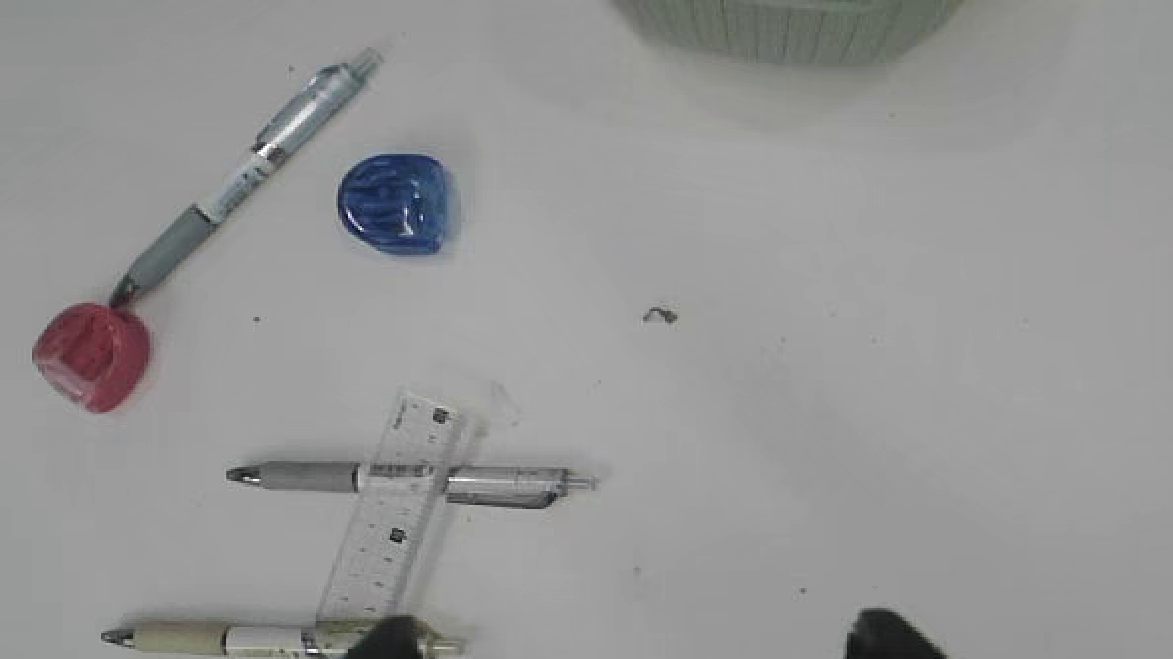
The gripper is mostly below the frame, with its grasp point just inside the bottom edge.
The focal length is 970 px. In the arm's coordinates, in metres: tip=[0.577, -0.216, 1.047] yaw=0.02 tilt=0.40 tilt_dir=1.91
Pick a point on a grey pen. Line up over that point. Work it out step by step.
Grey pen: at (337, 84)
Where the gripper would land: (702, 470)
Error right in the picture ≈ -0.147 m
Error up in the picture ≈ 0.156 m
Picture right, in the arm's axes = (cos(yaw), sin(yaw)) = (cos(0.02), sin(0.02)) = (1.000, 0.020)
Picture up, in the arm's axes = (-sin(yaw), cos(yaw)) = (-0.020, 1.000)
Move = error right × picture right + error up × picture up = -0.147 × (1.000, 0.020) + 0.156 × (-0.020, 1.000) = (-0.150, 0.153) m
Target = tip + move = (0.577, -0.216) + (-0.150, 0.153) = (0.427, -0.063) m
Distance to move = √((-0.150)² + 0.153²) = 0.214 m
Lined up before the move (within 0.02 m)? 0.214 ≥ 0.02, so no
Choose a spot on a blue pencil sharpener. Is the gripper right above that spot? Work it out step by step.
Blue pencil sharpener: at (392, 198)
Where the gripper would land: (702, 470)
Error right in the picture ≈ -0.121 m
Error up in the picture ≈ 0.107 m
Picture right, in the arm's axes = (cos(yaw), sin(yaw)) = (cos(0.02), sin(0.02)) = (1.000, 0.020)
Picture up, in the arm's axes = (-sin(yaw), cos(yaw)) = (-0.020, 1.000)
Move = error right × picture right + error up × picture up = -0.121 × (1.000, 0.020) + 0.107 × (-0.020, 1.000) = (-0.123, 0.105) m
Target = tip + move = (0.577, -0.216) + (-0.123, 0.105) = (0.454, -0.111) m
Distance to move = √((-0.123)² + 0.105²) = 0.162 m
Lined up (within 0.02 m)? 0.162 ≥ 0.02, so no
